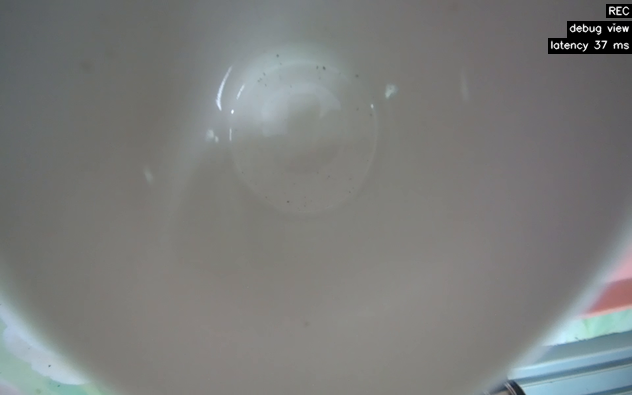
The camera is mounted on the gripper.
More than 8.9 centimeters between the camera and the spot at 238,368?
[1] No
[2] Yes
1
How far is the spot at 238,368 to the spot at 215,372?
0.6 centimeters
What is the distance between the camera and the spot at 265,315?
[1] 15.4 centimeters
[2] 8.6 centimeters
2
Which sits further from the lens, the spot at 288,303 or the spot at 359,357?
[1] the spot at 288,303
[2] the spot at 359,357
1
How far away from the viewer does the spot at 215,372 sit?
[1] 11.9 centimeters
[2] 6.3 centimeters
2
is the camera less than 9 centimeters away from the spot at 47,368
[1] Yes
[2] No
2
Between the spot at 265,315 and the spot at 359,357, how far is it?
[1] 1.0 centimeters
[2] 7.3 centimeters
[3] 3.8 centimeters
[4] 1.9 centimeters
3
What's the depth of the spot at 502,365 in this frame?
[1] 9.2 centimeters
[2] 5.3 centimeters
2
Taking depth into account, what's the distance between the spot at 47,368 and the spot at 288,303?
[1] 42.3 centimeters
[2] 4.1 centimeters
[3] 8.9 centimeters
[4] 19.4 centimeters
4
